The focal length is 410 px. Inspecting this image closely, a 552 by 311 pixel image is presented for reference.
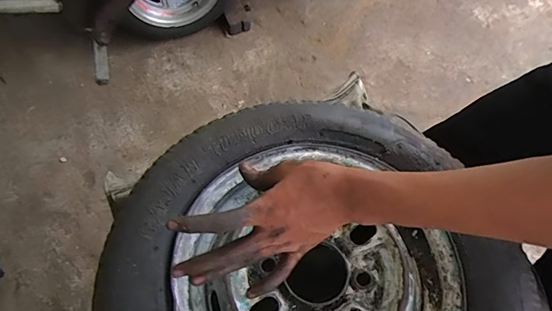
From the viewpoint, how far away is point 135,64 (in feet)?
4.868

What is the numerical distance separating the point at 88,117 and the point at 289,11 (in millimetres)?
868

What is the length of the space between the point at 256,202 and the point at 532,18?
1784 millimetres

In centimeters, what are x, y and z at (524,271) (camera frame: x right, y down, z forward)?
(28.3, 13.2, 46.7)

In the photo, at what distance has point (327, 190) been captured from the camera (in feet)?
1.199

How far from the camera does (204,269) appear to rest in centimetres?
36.4

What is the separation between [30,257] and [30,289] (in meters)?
0.086

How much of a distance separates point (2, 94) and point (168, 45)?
1.976 ft

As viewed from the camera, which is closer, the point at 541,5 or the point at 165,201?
the point at 165,201

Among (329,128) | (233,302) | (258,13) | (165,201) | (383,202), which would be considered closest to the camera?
(383,202)

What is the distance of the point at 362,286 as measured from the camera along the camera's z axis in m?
0.477

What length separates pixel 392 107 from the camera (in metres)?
1.425

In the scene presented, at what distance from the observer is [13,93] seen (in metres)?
1.447

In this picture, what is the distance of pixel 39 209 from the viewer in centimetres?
123.4

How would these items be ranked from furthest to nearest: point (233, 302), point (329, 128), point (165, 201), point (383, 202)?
point (329, 128) → point (165, 201) → point (233, 302) → point (383, 202)

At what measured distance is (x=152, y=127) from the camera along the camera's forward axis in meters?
1.384

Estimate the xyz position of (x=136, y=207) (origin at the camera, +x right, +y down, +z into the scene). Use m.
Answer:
(-0.170, 0.063, 0.499)

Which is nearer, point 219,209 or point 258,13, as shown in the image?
point 219,209

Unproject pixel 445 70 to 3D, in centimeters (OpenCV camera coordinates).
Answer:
(62.0, -31.1, 150.2)

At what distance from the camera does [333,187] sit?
36.5 cm

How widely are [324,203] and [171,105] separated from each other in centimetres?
115.1

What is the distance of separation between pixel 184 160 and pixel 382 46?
1222 mm

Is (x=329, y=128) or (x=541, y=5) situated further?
(x=541, y=5)
